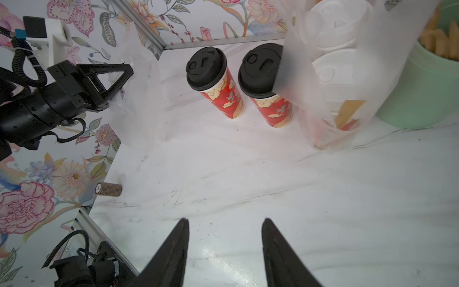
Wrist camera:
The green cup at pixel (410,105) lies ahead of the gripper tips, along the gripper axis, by 17.3 centimeters.
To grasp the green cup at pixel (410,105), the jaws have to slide right.
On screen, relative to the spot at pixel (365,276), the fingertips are higher.
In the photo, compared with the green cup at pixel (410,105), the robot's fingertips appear lower.
